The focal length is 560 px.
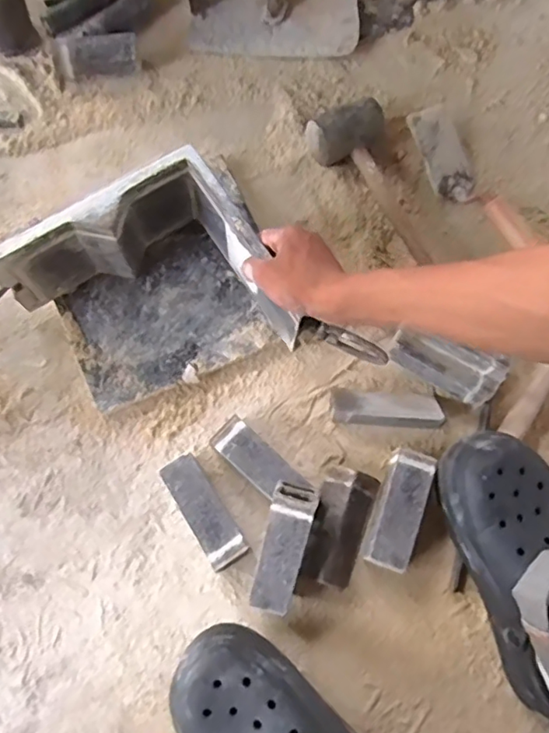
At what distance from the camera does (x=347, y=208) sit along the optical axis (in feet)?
2.258

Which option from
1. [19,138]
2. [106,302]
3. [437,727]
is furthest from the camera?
[19,138]

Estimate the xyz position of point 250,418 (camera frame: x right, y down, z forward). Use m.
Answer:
(-0.027, 0.057, 0.627)

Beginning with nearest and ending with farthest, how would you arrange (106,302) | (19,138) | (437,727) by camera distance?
(437,727) < (106,302) < (19,138)

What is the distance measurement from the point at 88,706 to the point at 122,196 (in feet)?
1.606

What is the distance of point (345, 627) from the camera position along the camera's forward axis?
0.559 m

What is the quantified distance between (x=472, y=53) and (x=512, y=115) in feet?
0.356

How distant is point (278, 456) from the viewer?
57.4 cm

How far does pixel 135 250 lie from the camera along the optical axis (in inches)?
24.35

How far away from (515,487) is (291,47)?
2.008 feet

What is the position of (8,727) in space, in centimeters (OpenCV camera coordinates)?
(-25.3, 34.3, 53.7)

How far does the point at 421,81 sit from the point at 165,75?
338mm

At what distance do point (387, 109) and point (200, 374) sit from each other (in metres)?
0.432

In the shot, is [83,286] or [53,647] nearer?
[53,647]

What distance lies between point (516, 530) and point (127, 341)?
1.441 feet

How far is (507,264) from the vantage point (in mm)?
379

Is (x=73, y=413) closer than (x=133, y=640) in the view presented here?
No

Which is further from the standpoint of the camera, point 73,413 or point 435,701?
point 73,413

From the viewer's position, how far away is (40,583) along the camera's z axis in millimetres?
568

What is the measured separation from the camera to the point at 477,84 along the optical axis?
2.493 ft

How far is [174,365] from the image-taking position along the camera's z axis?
0.625 m

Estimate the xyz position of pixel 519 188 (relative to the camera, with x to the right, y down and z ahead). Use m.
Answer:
(0.321, -0.233, 0.740)

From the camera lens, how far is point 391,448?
0.614m
